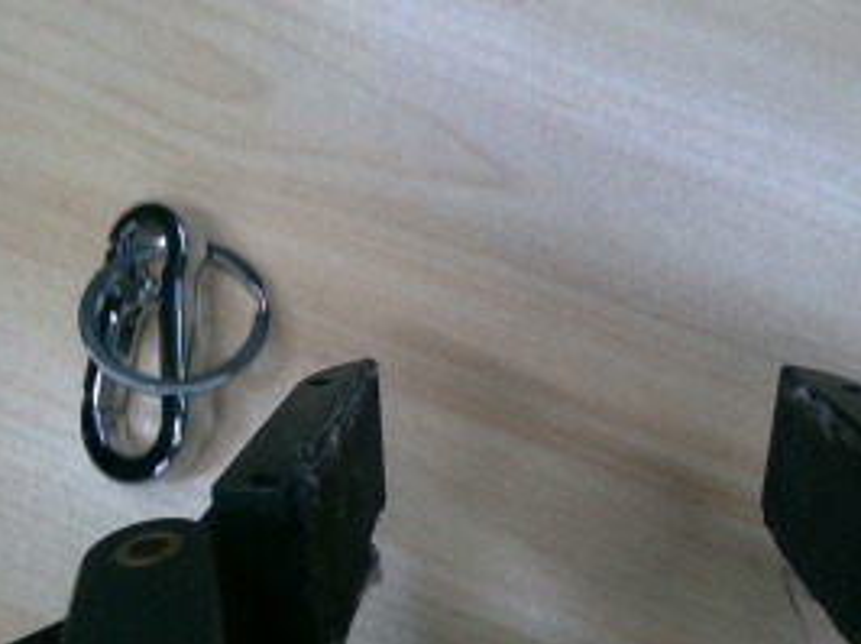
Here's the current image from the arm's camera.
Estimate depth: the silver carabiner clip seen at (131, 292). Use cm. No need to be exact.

The silver carabiner clip seen at (131, 292) is at a depth of 12 cm.

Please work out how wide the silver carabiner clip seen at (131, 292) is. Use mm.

The real-world width of the silver carabiner clip seen at (131, 292) is close to 26 mm.

